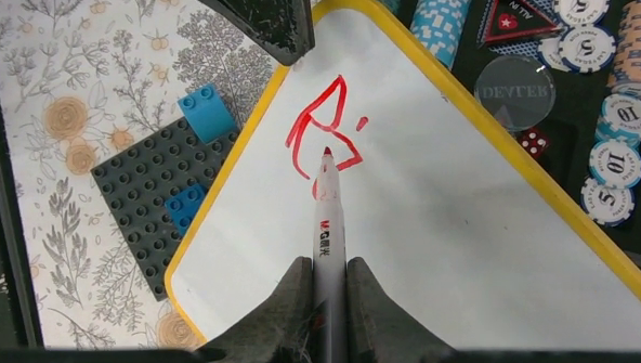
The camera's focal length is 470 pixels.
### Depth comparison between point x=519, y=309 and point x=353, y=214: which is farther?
point x=353, y=214

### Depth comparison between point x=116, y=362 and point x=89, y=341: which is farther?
point x=89, y=341

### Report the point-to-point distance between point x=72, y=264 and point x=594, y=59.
roughly 45.2 cm

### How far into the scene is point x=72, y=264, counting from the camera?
roughly 39.7 cm

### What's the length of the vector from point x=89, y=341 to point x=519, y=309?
roughly 34.6 cm

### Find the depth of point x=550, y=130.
roughly 34.9 cm

